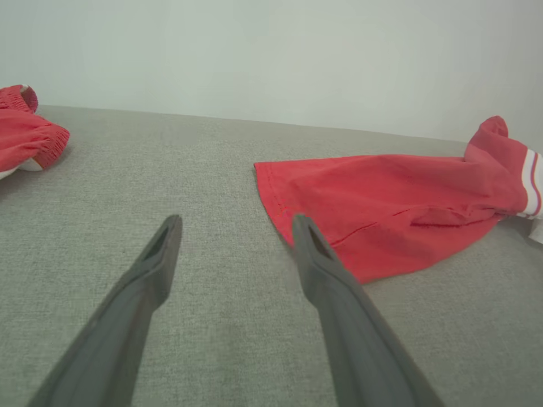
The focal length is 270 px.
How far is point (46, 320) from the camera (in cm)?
15.4
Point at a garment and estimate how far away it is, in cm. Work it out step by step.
Pixel: (400, 208)
Opposite edges: (411, 155), (432, 264)
Apparent span = √((432 - 411)² + (264 - 155)²) = 111 px
Real span ≈ 9.8 cm
Distance from the camera = focal length × real span / apparent span = 270 × 9.8 / 111 = 23.8 cm
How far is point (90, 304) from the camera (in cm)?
16.3
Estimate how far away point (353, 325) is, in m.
0.07
